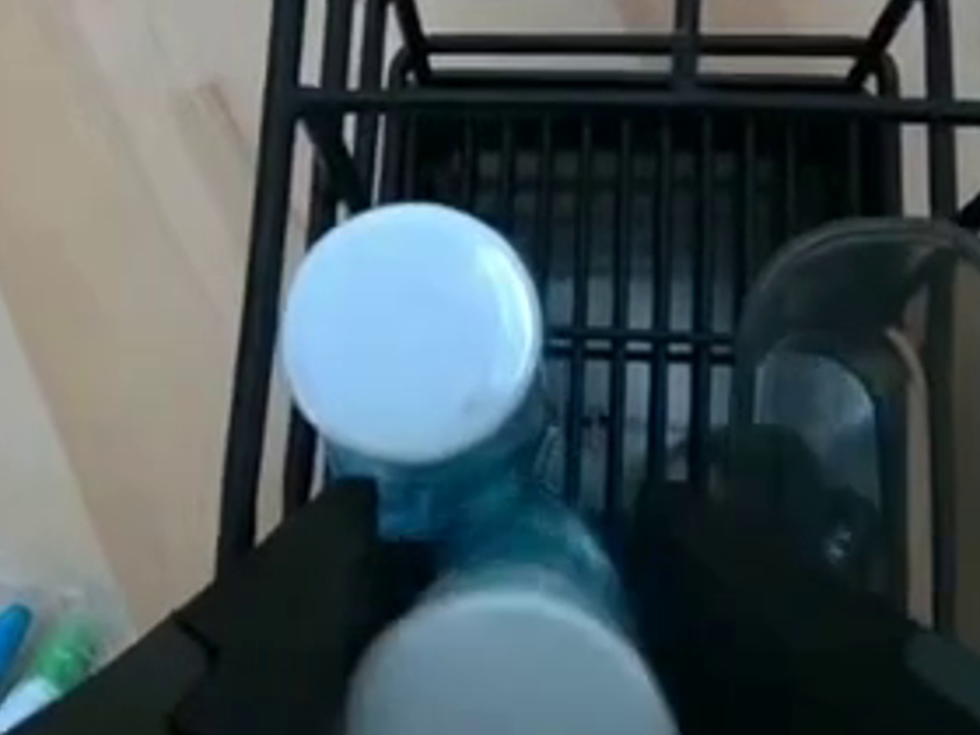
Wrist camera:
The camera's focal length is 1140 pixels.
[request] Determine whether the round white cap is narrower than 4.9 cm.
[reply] Yes
